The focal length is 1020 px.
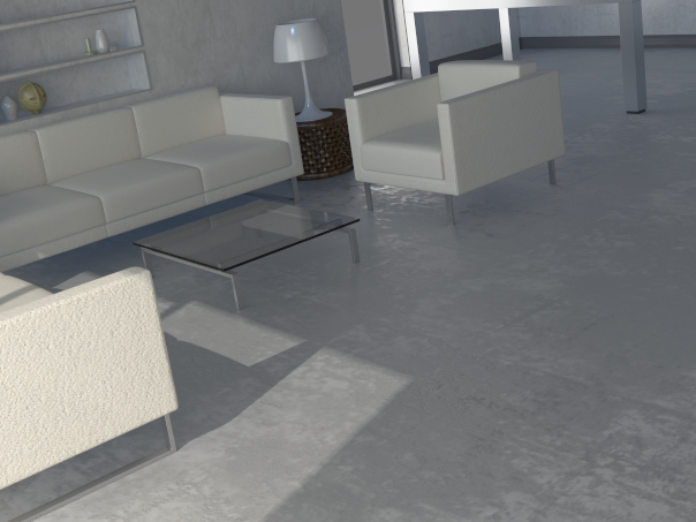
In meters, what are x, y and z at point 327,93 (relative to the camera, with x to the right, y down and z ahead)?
(-0.13, -1.11, 6.74)

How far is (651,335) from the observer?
3399mm

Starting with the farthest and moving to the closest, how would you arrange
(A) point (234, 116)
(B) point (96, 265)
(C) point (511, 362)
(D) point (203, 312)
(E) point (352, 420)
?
(A) point (234, 116) → (B) point (96, 265) → (D) point (203, 312) → (C) point (511, 362) → (E) point (352, 420)

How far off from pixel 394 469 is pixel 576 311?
1175mm

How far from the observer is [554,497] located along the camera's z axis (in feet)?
8.46

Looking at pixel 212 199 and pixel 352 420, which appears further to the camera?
pixel 212 199

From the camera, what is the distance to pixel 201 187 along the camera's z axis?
17.2 feet

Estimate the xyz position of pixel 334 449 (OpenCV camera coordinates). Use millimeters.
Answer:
(-38, 545, 2964)

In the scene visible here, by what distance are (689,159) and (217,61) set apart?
2785mm

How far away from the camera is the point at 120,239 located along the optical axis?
5500 millimetres

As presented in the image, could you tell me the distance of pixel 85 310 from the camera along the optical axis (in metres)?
2.76

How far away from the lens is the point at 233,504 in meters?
2.76

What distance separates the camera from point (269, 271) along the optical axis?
4.61 meters

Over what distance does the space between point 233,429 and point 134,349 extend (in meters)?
0.47

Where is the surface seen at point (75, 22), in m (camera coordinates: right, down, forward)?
(-1.55, -1.36, 5.77)

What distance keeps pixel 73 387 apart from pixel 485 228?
8.12ft

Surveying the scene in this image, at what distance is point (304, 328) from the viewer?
12.8ft

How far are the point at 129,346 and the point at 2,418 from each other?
392mm

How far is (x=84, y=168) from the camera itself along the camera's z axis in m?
5.46

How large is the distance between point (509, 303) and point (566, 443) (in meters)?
1.08

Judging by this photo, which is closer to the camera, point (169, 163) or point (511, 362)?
point (511, 362)

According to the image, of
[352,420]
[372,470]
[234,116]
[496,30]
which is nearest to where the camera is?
[372,470]
